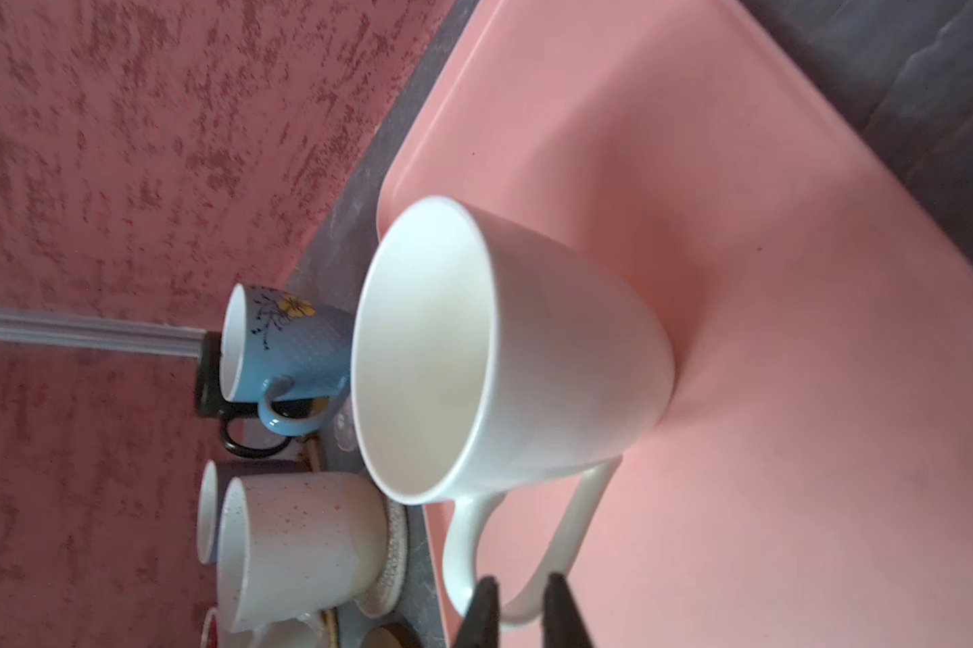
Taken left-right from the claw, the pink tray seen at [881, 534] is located 10.3 centimeters to the right.
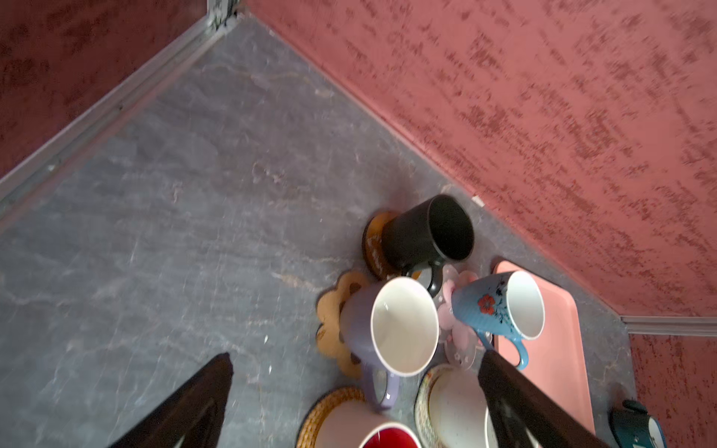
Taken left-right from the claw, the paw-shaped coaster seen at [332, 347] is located 2.6 centimeters to the left.
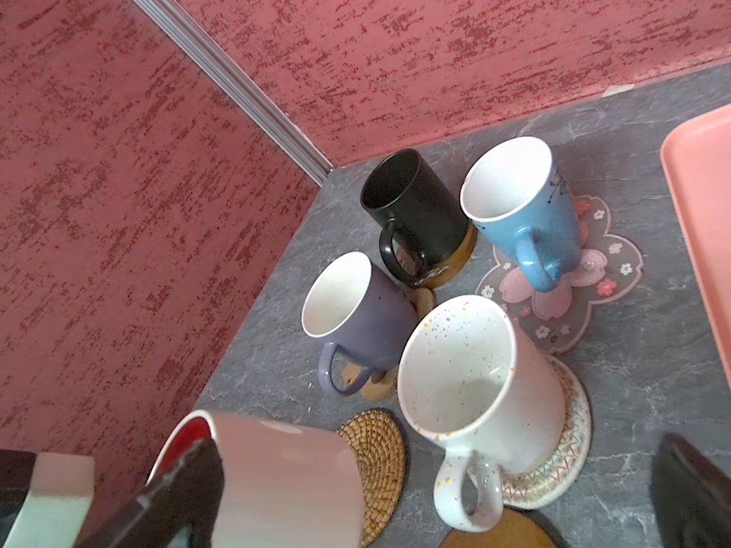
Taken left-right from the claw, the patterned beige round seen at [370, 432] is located 5.2 centimeters to the left.
